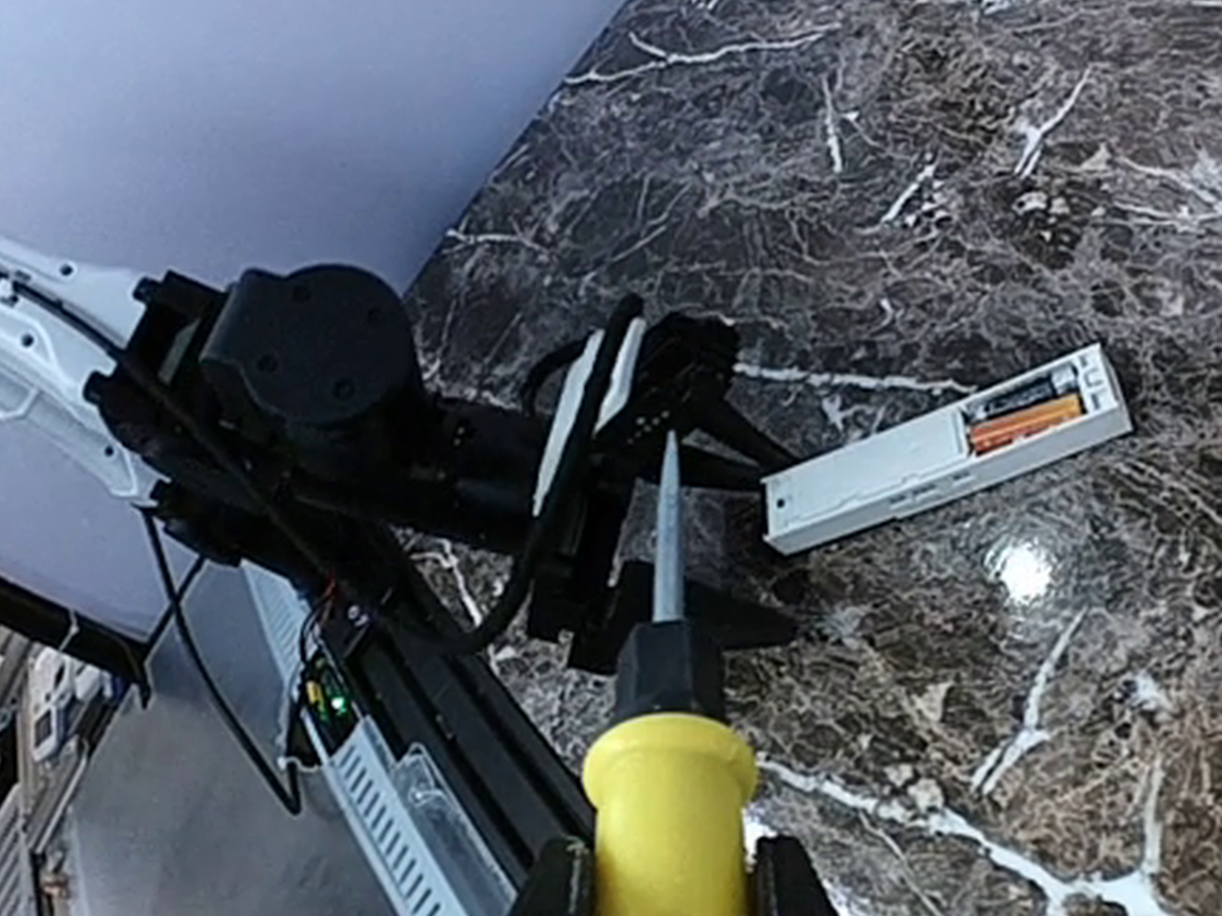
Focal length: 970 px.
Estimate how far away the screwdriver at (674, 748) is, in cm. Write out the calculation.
Real size ≈ 1.6 cm
Edge pixels: (593, 748), (749, 748)
Apparent size = 749 - 593 = 156 px
Depth = focal length * real size / apparent size = 970 * 1.6 / 156 = 9.9 cm
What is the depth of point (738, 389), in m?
0.47
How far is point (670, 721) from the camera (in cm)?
9.7
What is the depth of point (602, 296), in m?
0.59
